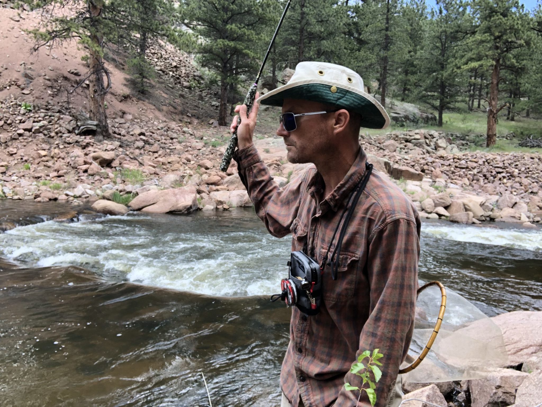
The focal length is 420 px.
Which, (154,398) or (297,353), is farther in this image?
(154,398)

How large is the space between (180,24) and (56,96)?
894 centimetres

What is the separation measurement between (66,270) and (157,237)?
2.57 meters

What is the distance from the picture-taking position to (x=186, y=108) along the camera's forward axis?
23.1m

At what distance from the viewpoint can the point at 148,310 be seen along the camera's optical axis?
5.29 meters

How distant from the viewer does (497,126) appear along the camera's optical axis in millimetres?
32219

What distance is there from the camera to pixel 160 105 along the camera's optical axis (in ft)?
69.8

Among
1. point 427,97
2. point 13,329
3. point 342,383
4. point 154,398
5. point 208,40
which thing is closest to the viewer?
point 342,383

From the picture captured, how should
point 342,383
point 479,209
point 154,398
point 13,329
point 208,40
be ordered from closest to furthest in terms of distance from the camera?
1. point 342,383
2. point 154,398
3. point 13,329
4. point 479,209
5. point 208,40

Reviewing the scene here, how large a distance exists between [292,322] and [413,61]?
3649cm

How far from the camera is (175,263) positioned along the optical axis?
7.27 metres

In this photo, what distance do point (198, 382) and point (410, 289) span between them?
314cm

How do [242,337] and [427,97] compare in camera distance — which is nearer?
[242,337]

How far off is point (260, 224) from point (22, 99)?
36.8 feet

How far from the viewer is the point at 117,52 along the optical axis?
23766 millimetres

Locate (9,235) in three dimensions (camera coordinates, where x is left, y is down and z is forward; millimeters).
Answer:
(5257, 650, 8375)

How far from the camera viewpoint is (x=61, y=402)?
340 cm

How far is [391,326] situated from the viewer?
124cm

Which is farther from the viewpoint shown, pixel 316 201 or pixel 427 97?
pixel 427 97

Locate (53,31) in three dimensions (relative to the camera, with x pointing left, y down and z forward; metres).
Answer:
(7.22, -5.71, 13.79)

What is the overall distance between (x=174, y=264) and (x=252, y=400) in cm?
394

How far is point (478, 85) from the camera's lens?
148 feet

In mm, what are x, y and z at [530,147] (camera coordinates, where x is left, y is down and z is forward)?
(-15207, -3257, 24375)
